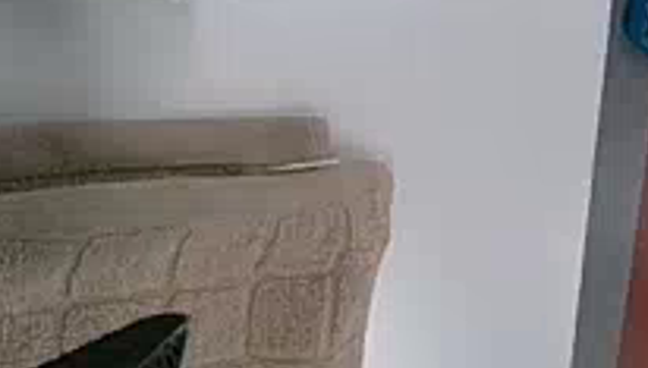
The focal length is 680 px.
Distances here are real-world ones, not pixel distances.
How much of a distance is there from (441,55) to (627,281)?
2.044m

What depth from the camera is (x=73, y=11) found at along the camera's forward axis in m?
0.205

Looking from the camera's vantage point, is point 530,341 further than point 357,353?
Yes

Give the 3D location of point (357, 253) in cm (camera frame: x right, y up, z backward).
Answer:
(1.4, -2.7, -27.4)

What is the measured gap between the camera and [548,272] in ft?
1.193

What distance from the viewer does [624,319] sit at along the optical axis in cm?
212.1

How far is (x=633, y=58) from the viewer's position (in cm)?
181.2

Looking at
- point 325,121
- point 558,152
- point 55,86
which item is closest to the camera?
point 55,86

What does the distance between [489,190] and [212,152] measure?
0.470 feet

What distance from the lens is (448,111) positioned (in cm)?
29.5

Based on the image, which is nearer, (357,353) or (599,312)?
(357,353)

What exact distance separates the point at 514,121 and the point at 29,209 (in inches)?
8.20

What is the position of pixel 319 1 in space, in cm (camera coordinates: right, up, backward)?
(-0.1, 6.6, -24.7)

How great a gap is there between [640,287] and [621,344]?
19.8cm

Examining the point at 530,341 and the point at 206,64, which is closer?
the point at 206,64

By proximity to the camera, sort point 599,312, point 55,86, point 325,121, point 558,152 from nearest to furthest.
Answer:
point 55,86, point 325,121, point 558,152, point 599,312

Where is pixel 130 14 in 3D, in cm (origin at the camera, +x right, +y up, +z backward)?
(-5.6, 5.1, -21.3)

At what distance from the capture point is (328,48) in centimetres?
25.4

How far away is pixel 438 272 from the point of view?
316 millimetres

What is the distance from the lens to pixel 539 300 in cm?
36.4

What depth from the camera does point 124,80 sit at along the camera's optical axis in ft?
0.713

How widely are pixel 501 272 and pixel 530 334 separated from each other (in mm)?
50

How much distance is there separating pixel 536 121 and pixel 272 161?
147mm
